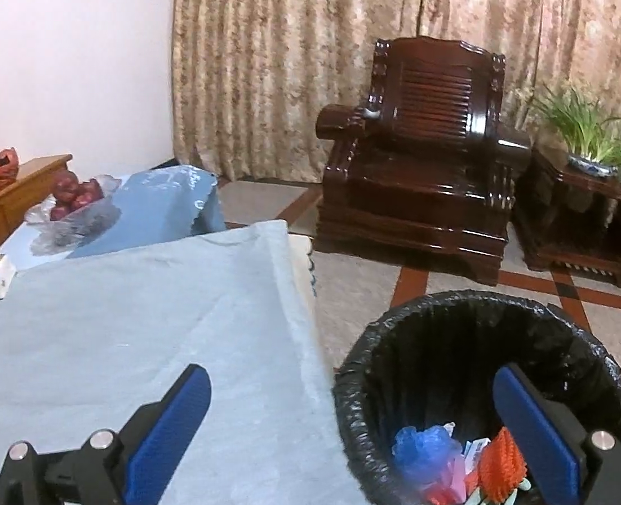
**If you measured from the camera, would pixel [181, 129] or pixel [469, 70] be closer?**
pixel [469, 70]

**Find the depth of pixel [373, 267]. Roughly is fine.**
1.4 m

**hey which is further back, pixel [607, 365] or pixel [320, 22]**
pixel [320, 22]

**From the camera's point of view, how much farther is pixel [240, 187] than pixel [568, 116]? Roughly is fine.**
1.1 m

**How far apart are pixel [320, 22] and pixel [607, 365] in real space, point to point? Roughly is fine.**
2.2 m

